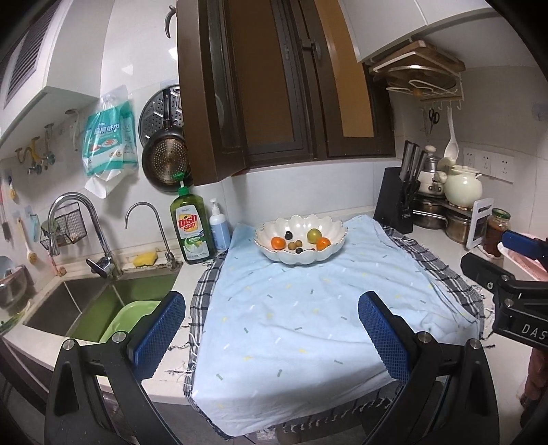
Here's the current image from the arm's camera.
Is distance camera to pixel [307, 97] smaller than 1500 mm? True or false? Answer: True
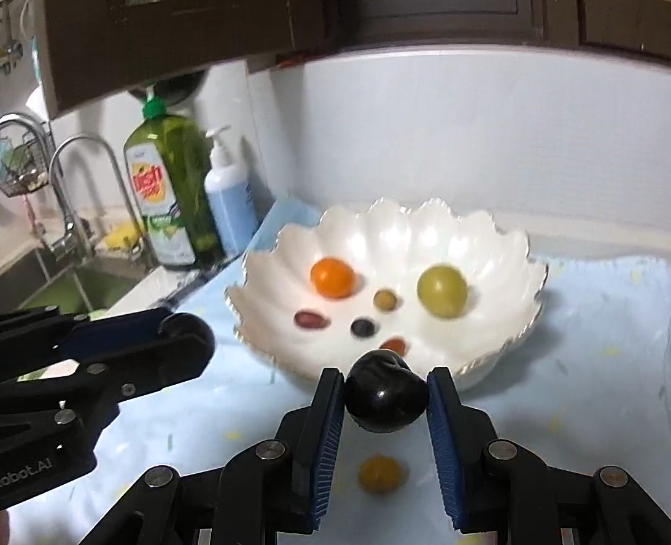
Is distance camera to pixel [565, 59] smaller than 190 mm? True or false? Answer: False
